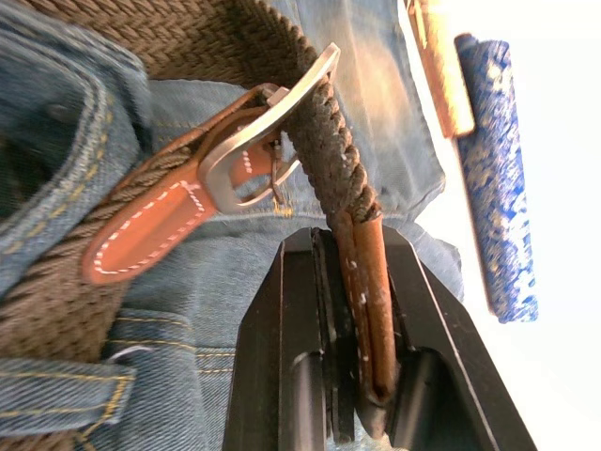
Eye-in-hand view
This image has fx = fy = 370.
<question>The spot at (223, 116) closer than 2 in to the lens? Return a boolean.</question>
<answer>False</answer>
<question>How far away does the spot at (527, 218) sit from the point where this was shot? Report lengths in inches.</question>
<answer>19.9 in.</answer>
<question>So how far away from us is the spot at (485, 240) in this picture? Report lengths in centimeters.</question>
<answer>52.0 cm.</answer>
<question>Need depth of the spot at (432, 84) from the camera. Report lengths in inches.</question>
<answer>19.7 in.</answer>
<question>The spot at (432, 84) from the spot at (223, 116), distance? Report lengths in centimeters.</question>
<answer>48.6 cm.</answer>
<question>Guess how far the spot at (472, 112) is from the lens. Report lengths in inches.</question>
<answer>20.4 in.</answer>
